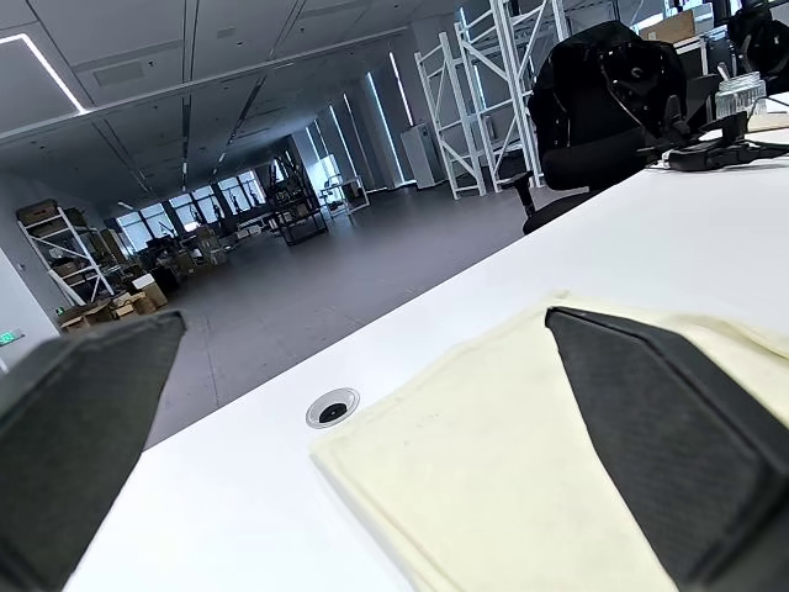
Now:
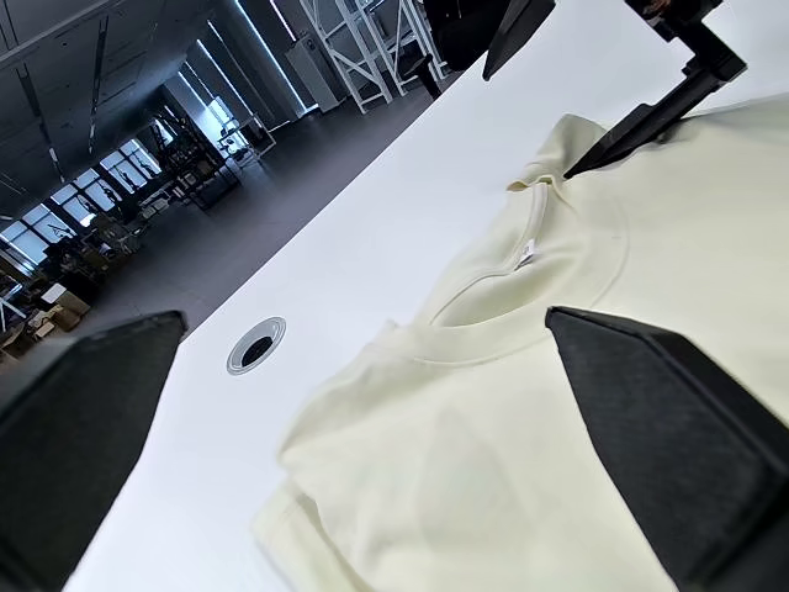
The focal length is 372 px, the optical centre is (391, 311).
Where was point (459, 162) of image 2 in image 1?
[531, 304]
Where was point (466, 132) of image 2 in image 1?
[543, 278]
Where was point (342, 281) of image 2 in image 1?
[413, 377]
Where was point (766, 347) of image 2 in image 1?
hidden
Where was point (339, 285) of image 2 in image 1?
[410, 380]
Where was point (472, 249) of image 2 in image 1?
[526, 392]
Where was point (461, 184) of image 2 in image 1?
[529, 326]
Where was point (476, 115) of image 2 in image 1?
[555, 265]
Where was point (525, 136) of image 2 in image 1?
[592, 303]
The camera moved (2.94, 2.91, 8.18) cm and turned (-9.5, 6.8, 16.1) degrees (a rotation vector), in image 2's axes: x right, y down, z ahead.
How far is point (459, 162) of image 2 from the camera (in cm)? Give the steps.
Match in image 1: (531, 304)
Lens distortion: small
Without the rotation = (531, 304) rotated by (9.5, -6.8, -16.1) degrees = (470, 211)
Parallax in y = 211 - 162 = 49 px
Pixels from centre = 211 - 311 = -100 px
Depth = (focal length * move down - pixels from centre * move ahead) / parallax = (372 * 2.91 - (-100) * 8.18) / 49 = (1082.52 - (-818)) / 49 = 1900.52 / 49 = 38.8 cm
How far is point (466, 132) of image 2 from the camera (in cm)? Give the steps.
Match in image 1: (543, 278)
Lens distortion: small
Without the rotation = (543, 278) rotated by (9.5, -6.8, -16.1) degrees = (475, 182)
Parallax in y = 182 - 132 = 50 px
Pixels from centre = 182 - 311 = -129 px
Depth = (focal length * move down - pixels from centre * move ahead) / parallax = (372 * 2.91 - (-129) * 8.18) / 50 = (1082.52 - (-1055.22)) / 50 = 2137.74 / 50 = 42.8 cm
